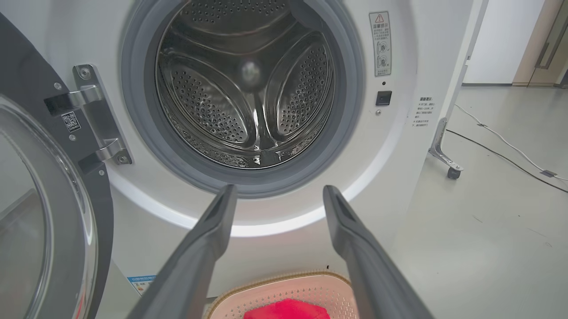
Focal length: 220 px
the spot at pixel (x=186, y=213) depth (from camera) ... 14 in.
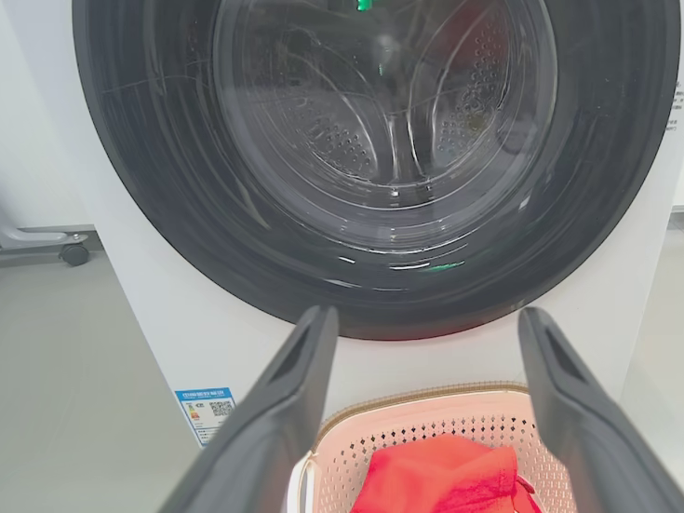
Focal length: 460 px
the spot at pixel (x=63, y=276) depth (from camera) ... 43 in.
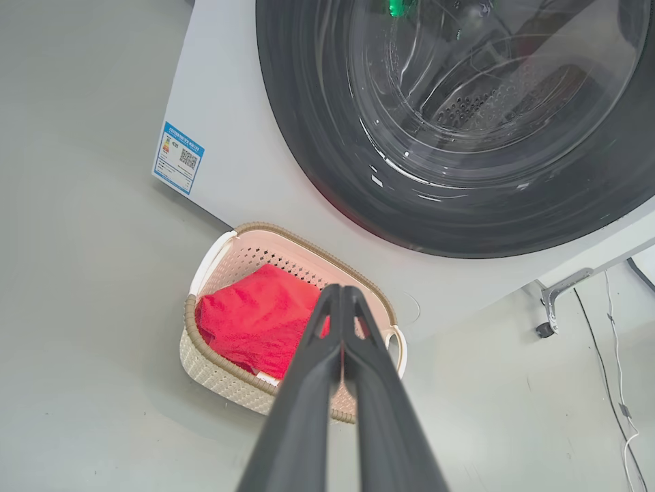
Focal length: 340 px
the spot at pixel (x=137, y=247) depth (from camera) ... 19 in.
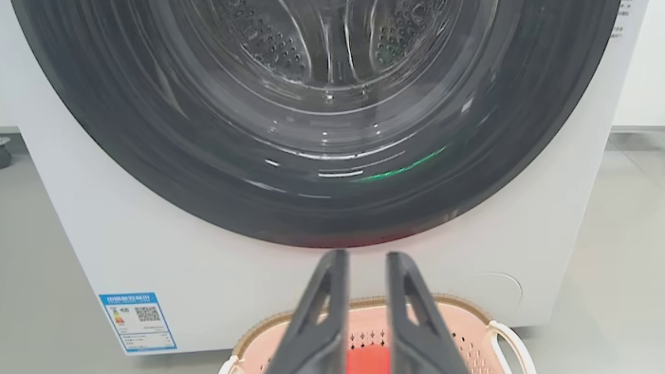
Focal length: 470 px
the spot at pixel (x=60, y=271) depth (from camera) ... 30 in.
